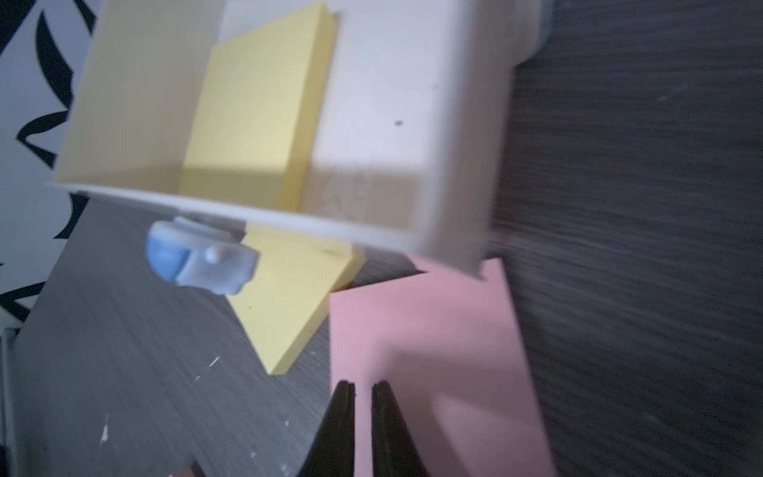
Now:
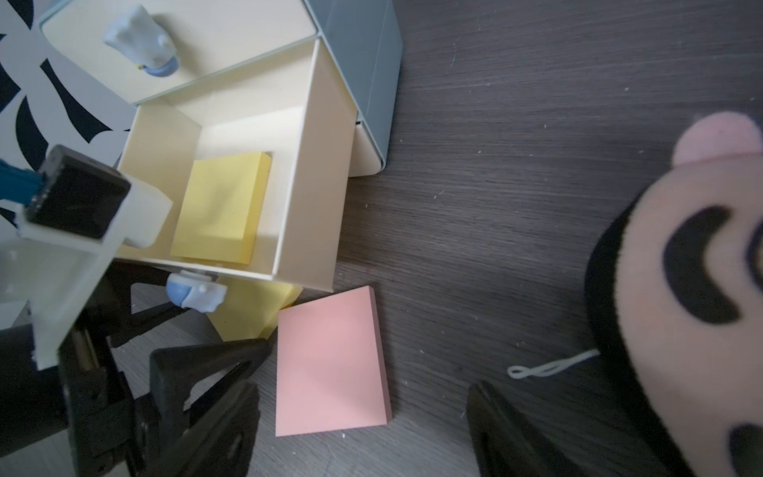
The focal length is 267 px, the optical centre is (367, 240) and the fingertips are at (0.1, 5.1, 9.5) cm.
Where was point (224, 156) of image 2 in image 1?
[257, 26]
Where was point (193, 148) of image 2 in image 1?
[214, 37]
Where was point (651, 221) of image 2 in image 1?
out of view
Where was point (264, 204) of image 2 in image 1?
[326, 110]
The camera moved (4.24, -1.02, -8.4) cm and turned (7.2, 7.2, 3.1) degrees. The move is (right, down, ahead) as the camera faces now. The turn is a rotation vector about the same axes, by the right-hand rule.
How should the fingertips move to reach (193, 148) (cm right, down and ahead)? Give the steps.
Same point in image 1: (214, 37)
Lens distortion: small
With the camera's turn undone = (214, 37) rotated by (-7.2, -7.2, -3.1) degrees = (171, 81)
Shift in y = 81 - 148 = -67 px
Pixels from centre = 81 - 240 = -159 px
Depth = (focal length × move down - pixels from centre × move ahead) / shift = (267 × (-1.02) - (-159) × (-8.4)) / (-67) = (-272.34 - 1335.6) / (-67) = -1607.94 / (-67) = 24.0 cm
Right of the camera ≈ -15.6 cm
Down from the camera ≈ -7.7 cm
From the fingertips = (right, down, depth) - fingertips = (-15.6, -7.7, 24.0) - (0.1, 5.1, 9.5) = (-15.7, -12.8, 14.5) cm
If I closed now, would that point be between the fingertips? no
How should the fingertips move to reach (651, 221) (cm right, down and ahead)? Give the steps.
Same point in image 1: out of view, so can't triangulate
Depth by eye ≈ 9.0 cm
Right of the camera = (x - centre x) × depth / focal length = (651 - 367) × 9.0 / 267 = 9.6 cm
Down from the camera = (y - centre y) × depth / focal length = (221 - 240) × 9.0 / 267 = -0.6 cm
From the fingertips = (right, down, depth) - fingertips = (9.6, -0.6, 9.0) - (0.1, 5.1, 9.5) = (9.5, -5.7, -0.5) cm
If I closed now, would that point be between the fingertips? no
